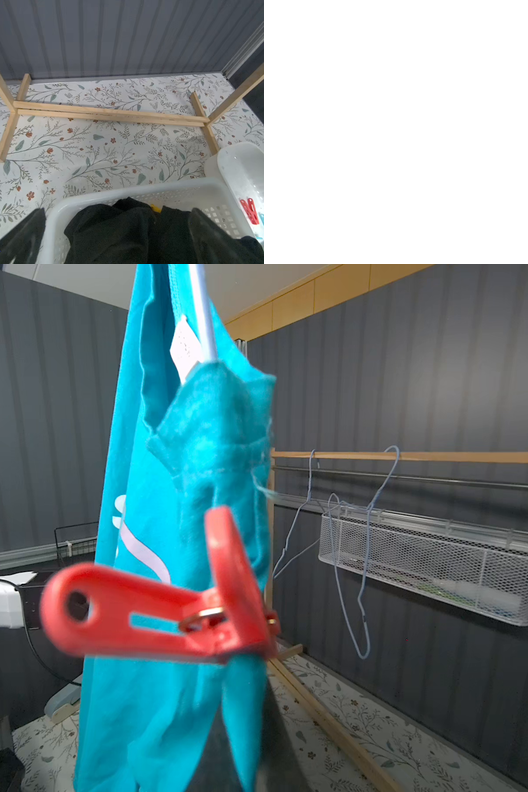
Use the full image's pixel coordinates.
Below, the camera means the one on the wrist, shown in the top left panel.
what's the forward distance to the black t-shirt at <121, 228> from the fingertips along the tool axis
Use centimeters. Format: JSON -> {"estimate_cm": 6.0}
